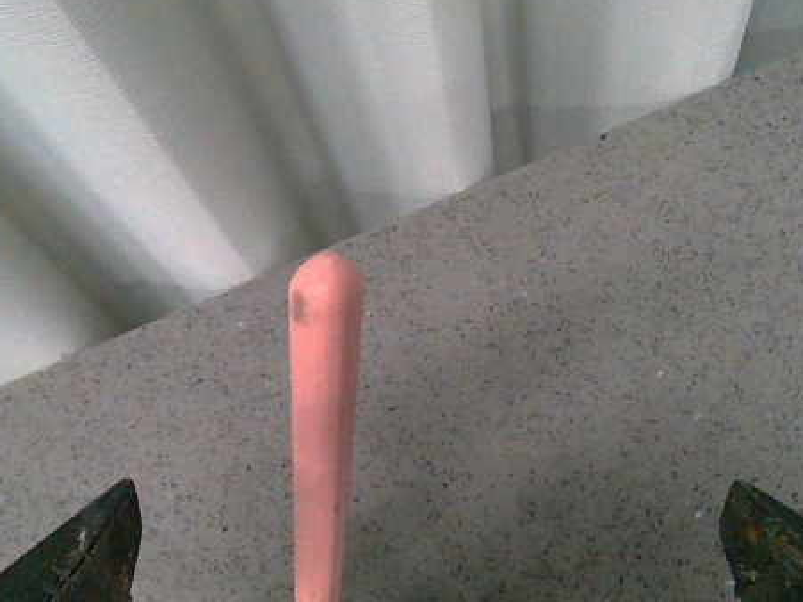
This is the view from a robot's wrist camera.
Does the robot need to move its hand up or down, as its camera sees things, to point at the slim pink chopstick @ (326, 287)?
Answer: up
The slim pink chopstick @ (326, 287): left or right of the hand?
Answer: left
